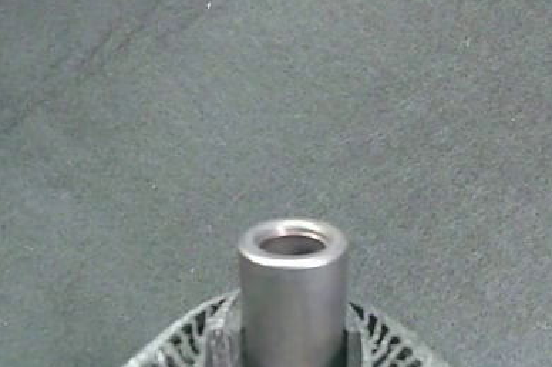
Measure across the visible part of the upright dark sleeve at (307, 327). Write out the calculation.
Actual span ≈ 1.9 cm
Edge pixels: (242, 327), (345, 327)
Apparent span = 345 - 242 = 103 px
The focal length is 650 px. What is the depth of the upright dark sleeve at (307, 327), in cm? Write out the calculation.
Depth = focal length × actual span / apparent span = 650 × 1.9 / 103 = 12.0 cm
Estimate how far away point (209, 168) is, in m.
0.224
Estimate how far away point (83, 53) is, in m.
0.237
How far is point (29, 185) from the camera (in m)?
0.220
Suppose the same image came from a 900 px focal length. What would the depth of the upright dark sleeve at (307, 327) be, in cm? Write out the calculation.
Depth = focal length × actual span / apparent span = 900 × 1.9 / 103 = 16.6 cm
